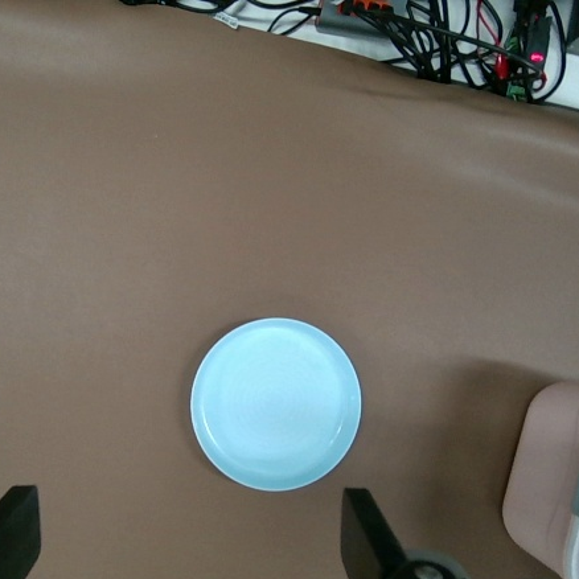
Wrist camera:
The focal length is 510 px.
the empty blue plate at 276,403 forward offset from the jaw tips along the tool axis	39.8 centimeters.
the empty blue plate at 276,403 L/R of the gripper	Right.
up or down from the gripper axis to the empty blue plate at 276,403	Down.
